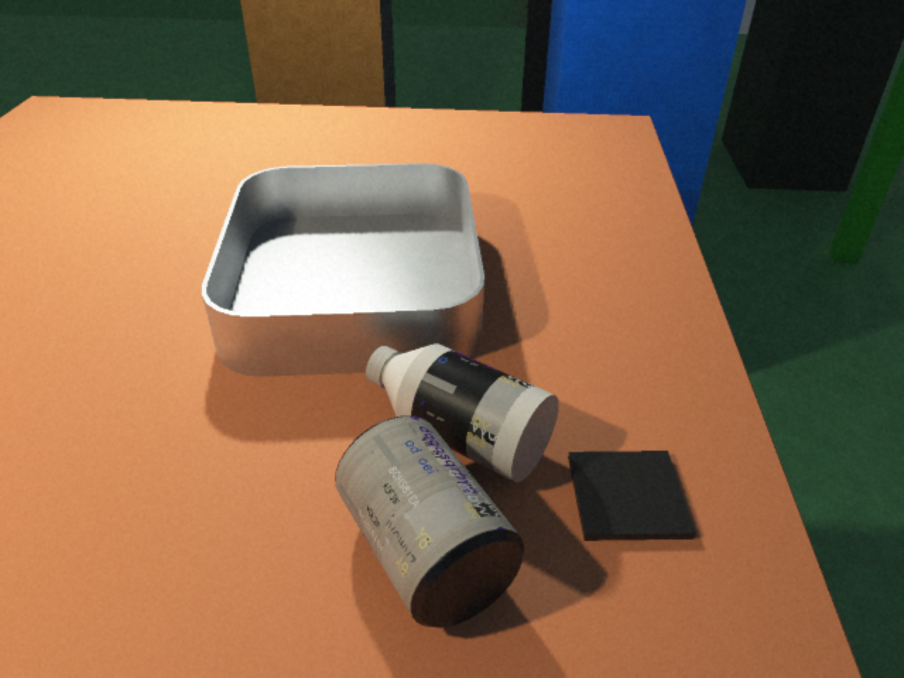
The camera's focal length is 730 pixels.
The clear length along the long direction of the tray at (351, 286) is 256 mm.
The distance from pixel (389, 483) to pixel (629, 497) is 173 mm.
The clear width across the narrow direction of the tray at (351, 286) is 223 mm.
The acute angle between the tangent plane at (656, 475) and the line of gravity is 90°.
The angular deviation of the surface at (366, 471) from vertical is 48°.
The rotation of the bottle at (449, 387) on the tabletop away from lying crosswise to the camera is 34°.
